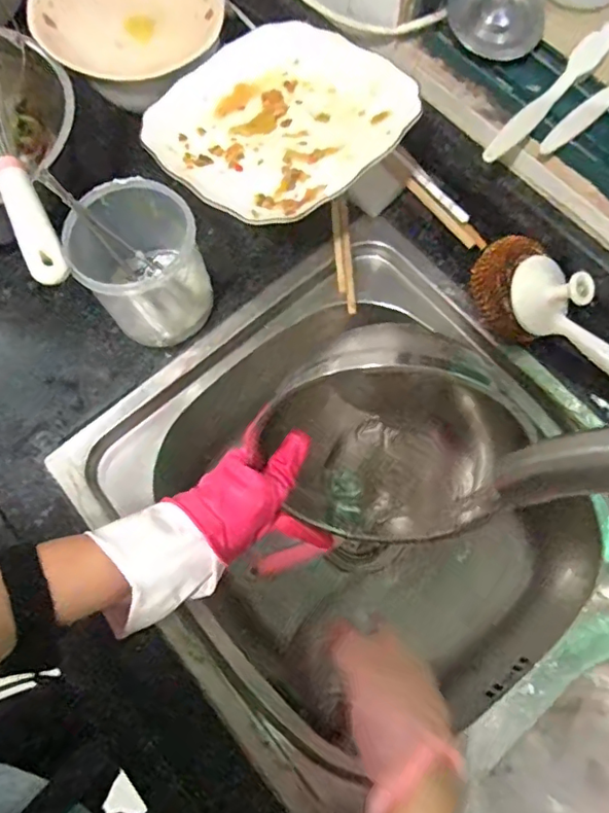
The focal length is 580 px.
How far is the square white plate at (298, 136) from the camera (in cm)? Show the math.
Endpoints: (198, 199), (368, 50)
Physical span ≈ 18.9 cm
Apparent span = sqrt((368 - 198)^2 + (199 - 50)^2) = 226 px
Depth = focal length * physical span / apparent span = 580 * 18.9 / 226 = 48.5 cm
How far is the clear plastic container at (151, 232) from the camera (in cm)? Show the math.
Endpoints: (141, 177), (142, 345)
Physical span ≈ 14.1 cm
Apparent span = sqrt((142 - 141)^2 + (345 - 177)^2) = 168 px
Depth = focal length * physical span / apparent span = 580 * 14.1 / 168 = 48.7 cm
